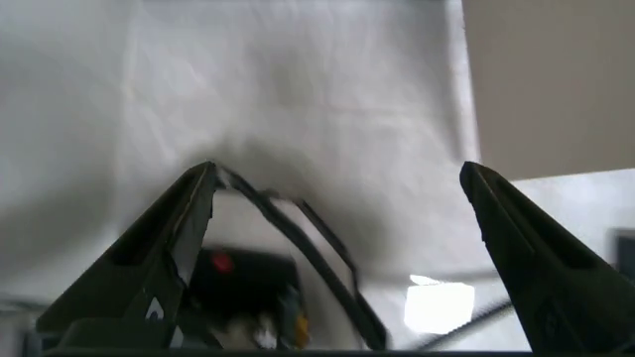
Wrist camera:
Q1. distance from camera to pixel 377,153? A rough figure will do.
A1. 0.78 m.

Q2. What's the camera's distance to pixel 243,72? A rough figure will do.
A2. 0.85 m.

Q3. How far back from the lens is pixel 70,187? A rough figure will do.
A3. 0.76 m.

